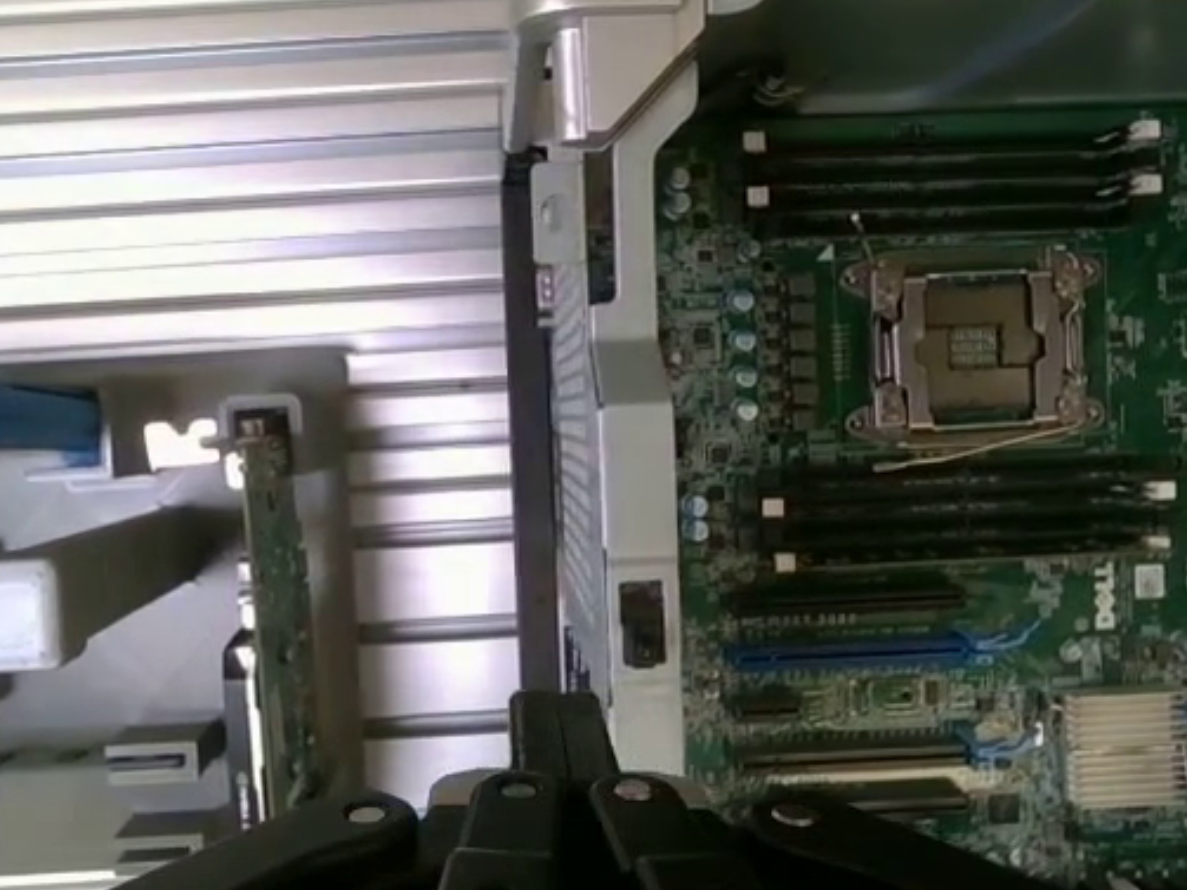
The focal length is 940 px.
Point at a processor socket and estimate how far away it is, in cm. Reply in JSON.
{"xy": [978, 364], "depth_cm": 35.5}
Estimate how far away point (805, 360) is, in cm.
34.9
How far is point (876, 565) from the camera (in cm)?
35.8
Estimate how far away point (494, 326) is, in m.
0.38
